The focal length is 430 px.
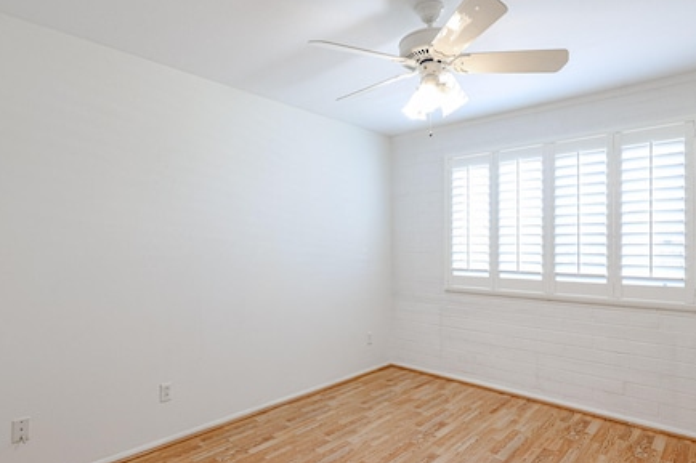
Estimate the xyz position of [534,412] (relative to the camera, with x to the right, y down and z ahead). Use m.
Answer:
(1.49, 1.44, 3.37)

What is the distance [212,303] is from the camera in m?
3.13

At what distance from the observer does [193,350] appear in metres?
3.01

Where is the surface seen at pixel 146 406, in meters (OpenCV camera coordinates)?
(-1.30, 1.13, 2.75)

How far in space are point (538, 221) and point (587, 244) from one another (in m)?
0.43

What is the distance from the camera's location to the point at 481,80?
3128 millimetres

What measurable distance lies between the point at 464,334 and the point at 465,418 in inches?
39.9

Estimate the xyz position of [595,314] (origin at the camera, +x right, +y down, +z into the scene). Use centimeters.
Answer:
(196, 66, 336)

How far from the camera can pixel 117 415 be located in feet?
8.60

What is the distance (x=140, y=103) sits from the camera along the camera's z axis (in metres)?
2.77

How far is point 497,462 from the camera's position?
2.61 meters

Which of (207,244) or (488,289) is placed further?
(488,289)

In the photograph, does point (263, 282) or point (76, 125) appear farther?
point (263, 282)

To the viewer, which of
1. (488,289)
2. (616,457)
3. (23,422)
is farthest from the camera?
(488,289)

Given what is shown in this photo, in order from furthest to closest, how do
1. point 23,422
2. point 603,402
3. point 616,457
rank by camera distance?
point 603,402 > point 616,457 > point 23,422

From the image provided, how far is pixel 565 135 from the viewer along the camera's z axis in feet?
11.7

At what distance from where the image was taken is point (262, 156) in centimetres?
348

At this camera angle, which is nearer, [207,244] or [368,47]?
[368,47]

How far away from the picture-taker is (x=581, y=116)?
348 cm

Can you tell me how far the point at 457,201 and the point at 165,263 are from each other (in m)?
2.73

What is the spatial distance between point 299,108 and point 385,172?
1341 millimetres

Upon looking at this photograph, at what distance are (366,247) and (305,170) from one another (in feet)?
3.62

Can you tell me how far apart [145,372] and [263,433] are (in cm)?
92
